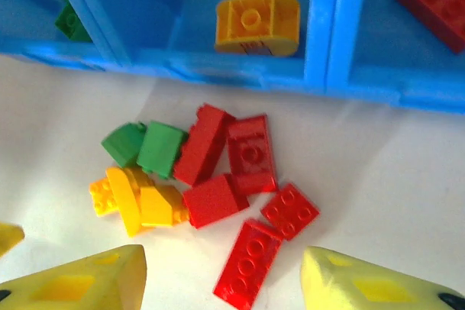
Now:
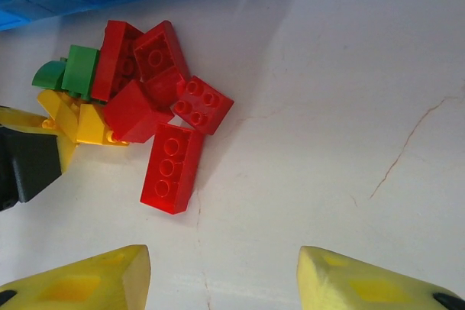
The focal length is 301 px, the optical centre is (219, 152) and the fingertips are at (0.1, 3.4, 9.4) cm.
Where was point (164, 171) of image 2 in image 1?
[243, 269]
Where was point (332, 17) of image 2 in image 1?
[438, 158]
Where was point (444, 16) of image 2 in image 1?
out of view
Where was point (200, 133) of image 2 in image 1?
[284, 238]
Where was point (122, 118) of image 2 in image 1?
[206, 209]
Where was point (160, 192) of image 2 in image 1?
[235, 288]
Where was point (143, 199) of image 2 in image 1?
[216, 292]
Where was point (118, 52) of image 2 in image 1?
[211, 140]
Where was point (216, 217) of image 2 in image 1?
out of view
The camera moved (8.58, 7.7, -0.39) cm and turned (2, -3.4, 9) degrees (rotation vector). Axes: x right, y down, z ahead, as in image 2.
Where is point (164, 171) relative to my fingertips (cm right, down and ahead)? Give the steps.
In image 1: (243, 269)
Lens distortion: small
Corrected for the turn = (243, 269) rotated by (-2, 3.4, -9) degrees = (281, 276)
Disparity in x = 281 − 164 = 117 px
Pixels from centre = 281 − 219 = 62 px
Depth = (focal length × move right − pixels from centre × move ahead) / disparity = (301 × 8.58 − 62 × (-0.39)) / 117 = (2582.58 − (-24.18)) / 117 = 2606.76 / 117 = 22.3 cm
Right of the camera = (x − centre x) × depth / focal length = (164 − 219) × 22.3 / 301 = -4.1 cm
Down from the camera = (y − centre y) × depth / focal length = (171 − 152) × 22.3 / 301 = 1.4 cm
From the fingertips = (right, down, depth) − fingertips = (-4.1, 1.4, 22.3) − (0.1, 3.4, 9.4) = (-4.2, -2.0, 12.9) cm
Between the fingers? no
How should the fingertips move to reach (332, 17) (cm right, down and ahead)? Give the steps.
In image 1: (438, 158)
Lens distortion: small
Corrected for the turn = (438, 158) rotated by (-2, 3.4, -9) degrees = (465, 132)
Disparity in x = 465 − 332 = 133 px
Pixels from centre = 465 − 219 = 246 px
Depth = (focal length × move right − pixels from centre × move ahead) / disparity = (301 × 8.58 − 246 × (-0.39)) / 133 = (2582.58 − (-95.94)) / 133 = 2678.52 / 133 = 20.1 cm
Right of the camera = (x − centre x) × depth / focal length = (332 − 219) × 20.1 / 301 = 7.5 cm
Down from the camera = (y − centre y) × depth / focal length = (17 − 152) × 20.1 / 301 = -9.0 cm
From the fingertips = (right, down, depth) − fingertips = (7.5, -9.0, 20.1) − (0.1, 3.4, 9.4) = (7.4, -12.4, 10.7) cm
Between the fingers? no
